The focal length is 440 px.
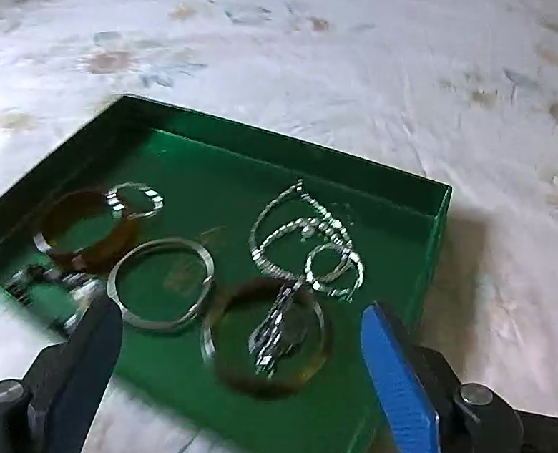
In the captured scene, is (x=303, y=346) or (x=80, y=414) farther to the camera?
(x=303, y=346)

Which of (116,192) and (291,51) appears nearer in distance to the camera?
(116,192)

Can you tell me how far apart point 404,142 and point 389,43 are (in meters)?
0.226

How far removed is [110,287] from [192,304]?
5.5cm

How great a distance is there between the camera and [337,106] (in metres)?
0.417

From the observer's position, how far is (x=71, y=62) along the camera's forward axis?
0.504 m

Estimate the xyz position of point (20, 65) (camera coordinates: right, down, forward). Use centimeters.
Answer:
(-36.3, -22.3, 51.4)

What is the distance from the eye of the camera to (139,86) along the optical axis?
17.82 inches

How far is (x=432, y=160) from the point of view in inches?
14.18

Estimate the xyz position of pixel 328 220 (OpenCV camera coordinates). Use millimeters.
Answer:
(36, -4, 317)

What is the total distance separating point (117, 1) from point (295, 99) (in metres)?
0.498

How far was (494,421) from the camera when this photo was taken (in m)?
0.070

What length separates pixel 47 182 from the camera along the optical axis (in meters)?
0.324

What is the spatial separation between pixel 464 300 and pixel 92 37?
591 mm

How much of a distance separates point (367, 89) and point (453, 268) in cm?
23.5

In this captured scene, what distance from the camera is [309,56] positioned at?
0.496m

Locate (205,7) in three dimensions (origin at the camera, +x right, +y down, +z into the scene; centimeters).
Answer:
(-11.3, -34.8, 63.5)

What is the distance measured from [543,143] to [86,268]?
1.380 feet

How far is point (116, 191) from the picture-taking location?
0.336 m

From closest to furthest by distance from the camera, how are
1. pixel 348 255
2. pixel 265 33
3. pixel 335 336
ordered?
pixel 335 336
pixel 348 255
pixel 265 33

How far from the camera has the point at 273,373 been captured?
9.17 inches

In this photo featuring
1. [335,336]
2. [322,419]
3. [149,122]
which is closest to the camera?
[322,419]
